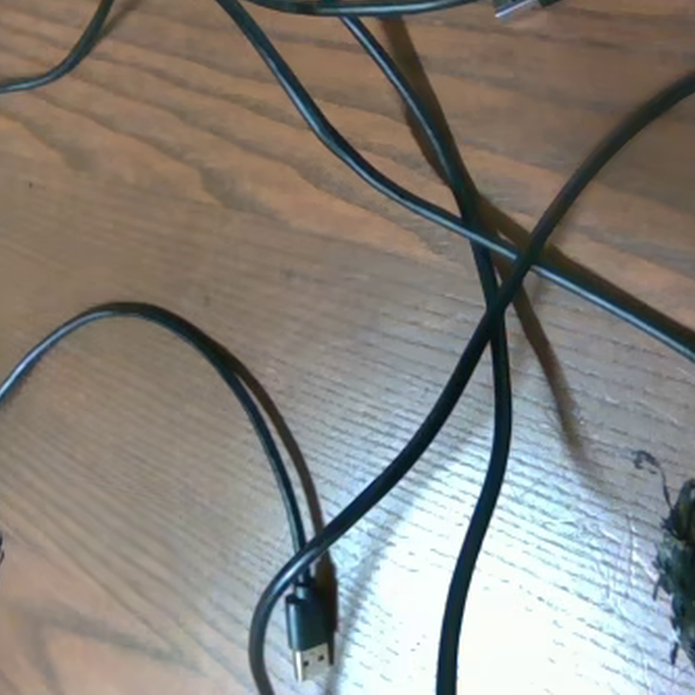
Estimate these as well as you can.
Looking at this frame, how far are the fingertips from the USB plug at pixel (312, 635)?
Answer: 155 mm
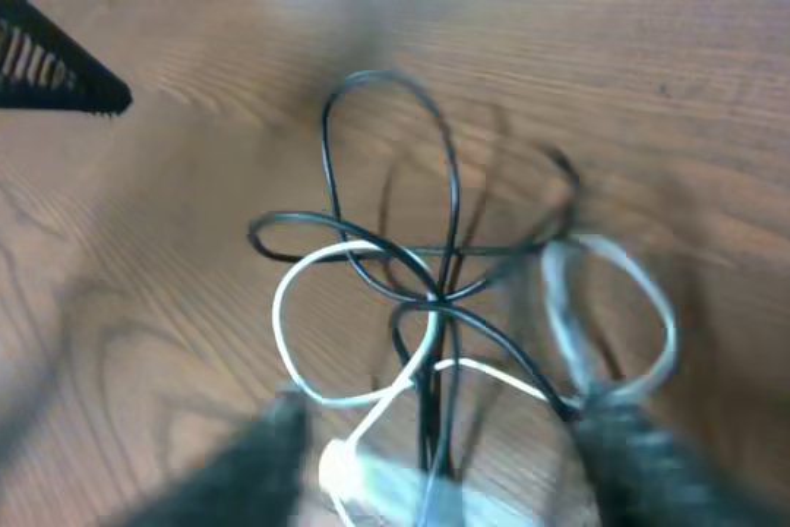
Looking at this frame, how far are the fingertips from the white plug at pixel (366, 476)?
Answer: 161 mm
